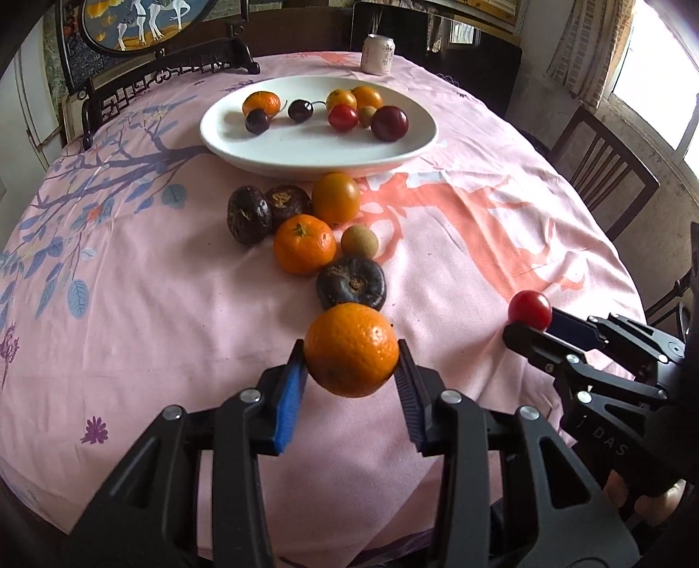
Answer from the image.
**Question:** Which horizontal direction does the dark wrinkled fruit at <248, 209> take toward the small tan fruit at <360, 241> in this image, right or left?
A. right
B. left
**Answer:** A

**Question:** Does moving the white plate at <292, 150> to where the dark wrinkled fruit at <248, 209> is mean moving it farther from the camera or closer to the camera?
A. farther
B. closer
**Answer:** B

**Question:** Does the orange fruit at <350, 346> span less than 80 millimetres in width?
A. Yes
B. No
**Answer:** A

